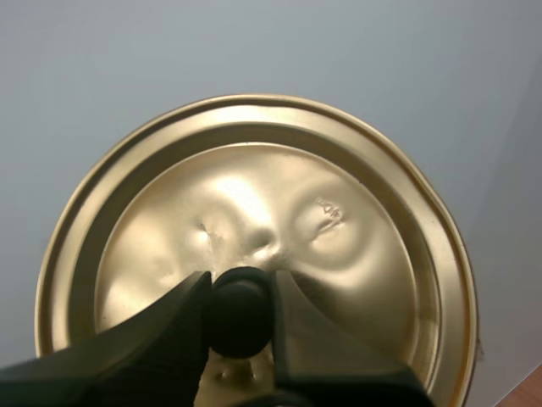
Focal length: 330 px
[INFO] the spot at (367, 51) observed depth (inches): 12.5
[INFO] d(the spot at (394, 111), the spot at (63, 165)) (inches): 12.9
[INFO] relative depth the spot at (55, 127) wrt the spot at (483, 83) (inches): -1.9
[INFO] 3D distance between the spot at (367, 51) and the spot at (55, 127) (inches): 12.1
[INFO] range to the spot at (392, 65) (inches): 12.8
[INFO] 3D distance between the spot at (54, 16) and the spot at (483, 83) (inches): 17.3
